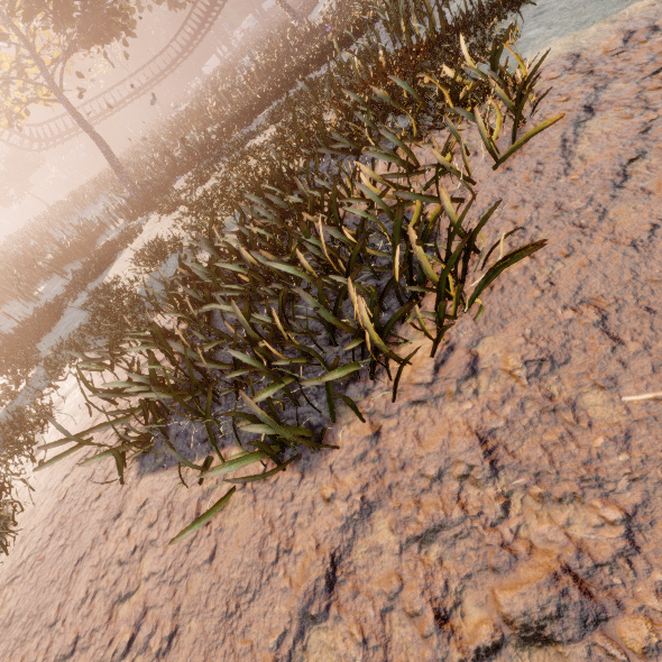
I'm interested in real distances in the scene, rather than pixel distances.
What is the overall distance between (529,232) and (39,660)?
5.64 meters

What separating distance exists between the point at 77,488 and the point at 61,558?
929 millimetres

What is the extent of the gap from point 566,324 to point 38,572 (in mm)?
5685

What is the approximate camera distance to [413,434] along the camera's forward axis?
2.51m

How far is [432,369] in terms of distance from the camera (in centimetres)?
277

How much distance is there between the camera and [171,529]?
3240 mm

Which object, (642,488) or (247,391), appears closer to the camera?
(642,488)

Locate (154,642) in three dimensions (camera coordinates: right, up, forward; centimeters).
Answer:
(-130, -229, 260)

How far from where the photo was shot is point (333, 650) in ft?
6.43

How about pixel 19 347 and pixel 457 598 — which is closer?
pixel 457 598

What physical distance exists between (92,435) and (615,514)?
19.9 feet

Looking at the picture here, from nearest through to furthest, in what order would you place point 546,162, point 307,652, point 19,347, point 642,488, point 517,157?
point 642,488, point 307,652, point 546,162, point 517,157, point 19,347

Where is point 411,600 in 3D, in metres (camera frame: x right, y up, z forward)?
(0.43, -1.45, 1.91)

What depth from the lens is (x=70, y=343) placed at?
8391 mm

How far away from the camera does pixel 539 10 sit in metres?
6.36

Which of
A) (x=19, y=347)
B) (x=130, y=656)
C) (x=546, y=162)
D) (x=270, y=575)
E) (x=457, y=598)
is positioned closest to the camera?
(x=457, y=598)

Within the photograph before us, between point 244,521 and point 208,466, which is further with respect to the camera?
point 208,466

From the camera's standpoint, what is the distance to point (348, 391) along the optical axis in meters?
3.12

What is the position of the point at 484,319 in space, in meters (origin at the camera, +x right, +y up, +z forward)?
(1.19, 0.09, 2.79)

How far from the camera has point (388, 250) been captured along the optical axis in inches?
155

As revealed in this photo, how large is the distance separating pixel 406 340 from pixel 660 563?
1.93 metres

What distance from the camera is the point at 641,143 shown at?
3.15 meters

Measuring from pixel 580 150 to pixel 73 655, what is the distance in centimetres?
634
